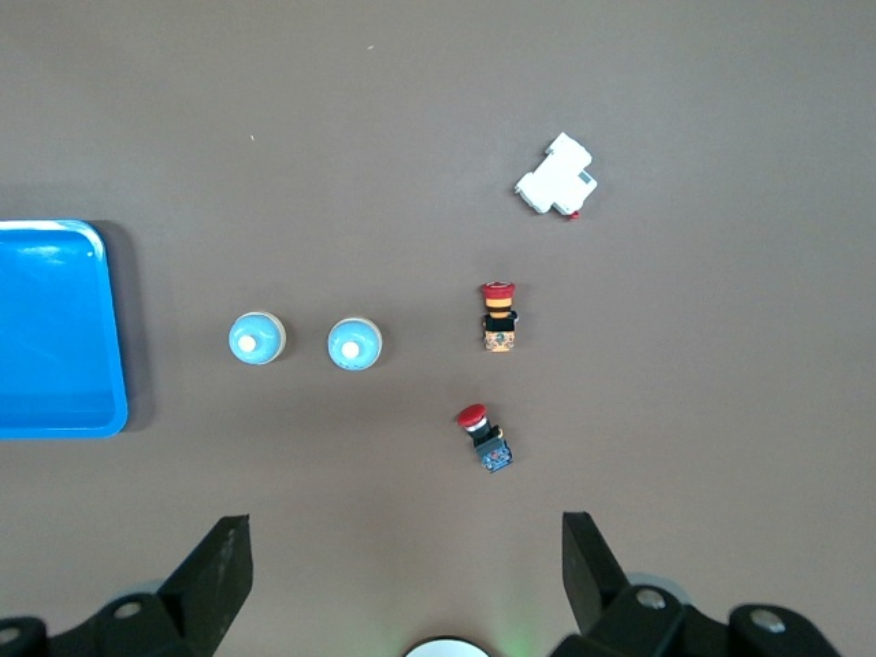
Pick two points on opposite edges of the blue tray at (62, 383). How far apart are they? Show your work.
Actual span ≈ 26.3 cm
Opposite edges: (63, 221), (63, 437)
Span in pixels = 437 - 221 = 216 px
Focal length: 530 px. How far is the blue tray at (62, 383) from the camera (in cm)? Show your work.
Distance = focal length * actual span / span in pixels = 530 * 26.3 / 216 = 64.5 cm
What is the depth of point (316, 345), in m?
0.65
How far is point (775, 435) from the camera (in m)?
0.65
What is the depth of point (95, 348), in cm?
65.5
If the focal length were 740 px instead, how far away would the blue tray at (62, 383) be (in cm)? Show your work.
Distance = focal length * actual span / span in pixels = 740 * 26.3 / 216 = 90.1 cm
